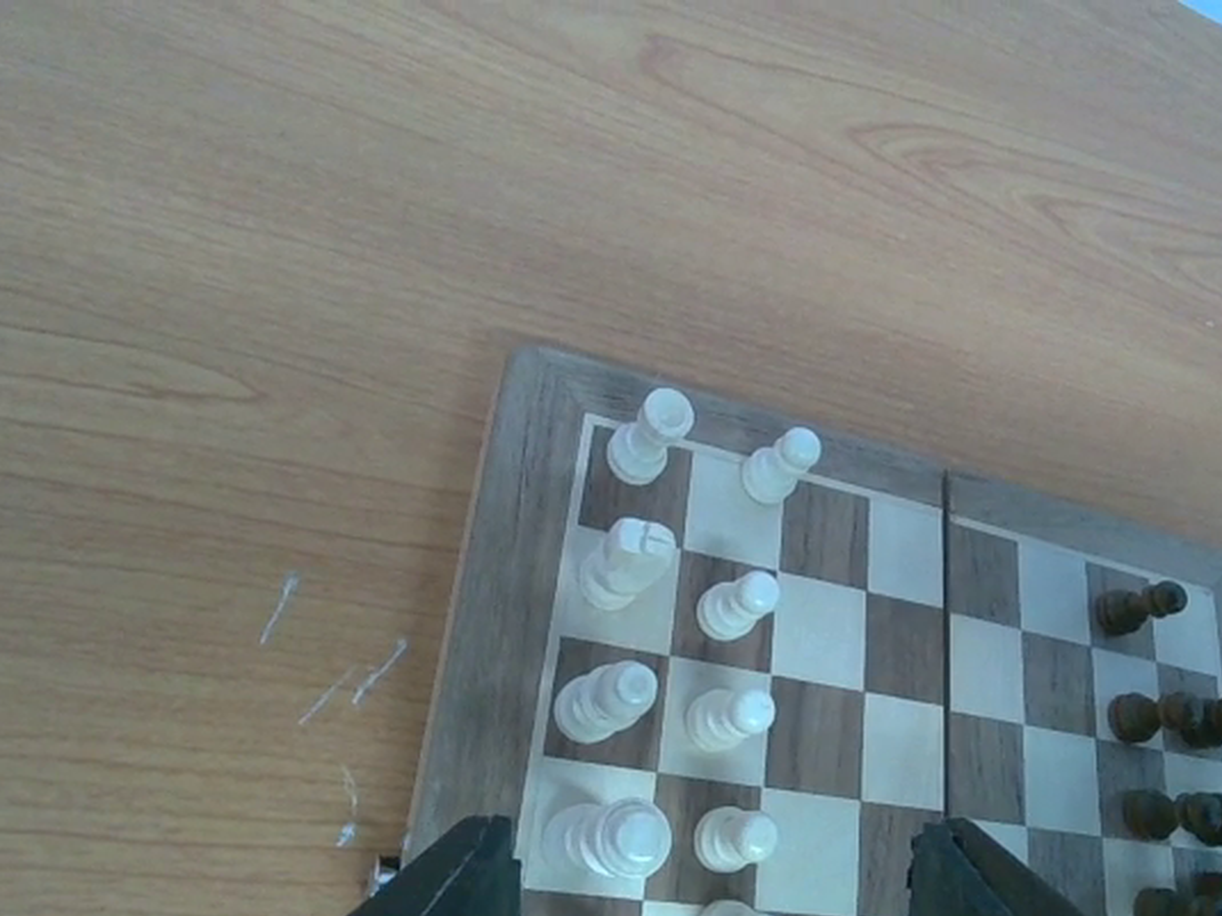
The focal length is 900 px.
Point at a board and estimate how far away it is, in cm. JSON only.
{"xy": [928, 656], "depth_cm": 27.0}
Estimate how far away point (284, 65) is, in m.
0.276
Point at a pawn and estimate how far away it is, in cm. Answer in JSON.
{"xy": [729, 606], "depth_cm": 23.2}
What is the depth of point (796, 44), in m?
0.370
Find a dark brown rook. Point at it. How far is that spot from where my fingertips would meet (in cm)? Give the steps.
Where the fingertips would meet: at (718, 877), depth ≈ 9.5 cm
Dark brown rook: at (1120, 611), depth ≈ 29.7 cm
Forward = object depth - fingertip depth = 29.7 - 9.5 = 20.2 cm
Right of the fingertips ≈ 13.7 cm
Down from the fingertips ≈ -1.5 cm
Total distance = √(forward² + right² + down²) = √(20.2² + 13.7² + (-1.5)²) = 24.5 cm
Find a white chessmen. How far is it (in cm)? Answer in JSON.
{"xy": [638, 444], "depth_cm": 23.9}
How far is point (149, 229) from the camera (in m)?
0.244
